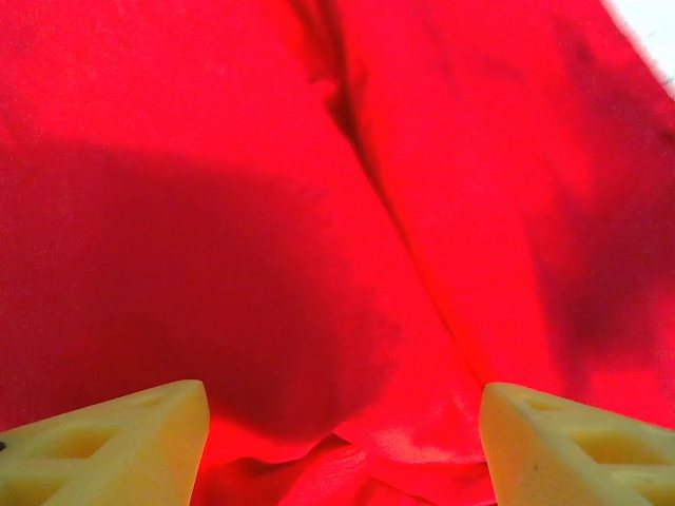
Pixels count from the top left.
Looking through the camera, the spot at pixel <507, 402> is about 0.080 m away.
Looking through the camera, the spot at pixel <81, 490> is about 0.054 m away.
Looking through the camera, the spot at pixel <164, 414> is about 0.075 m away.
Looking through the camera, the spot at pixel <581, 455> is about 0.062 m away.
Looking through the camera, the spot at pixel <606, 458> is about 0.071 m away.
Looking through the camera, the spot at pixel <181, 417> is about 0.081 m away.
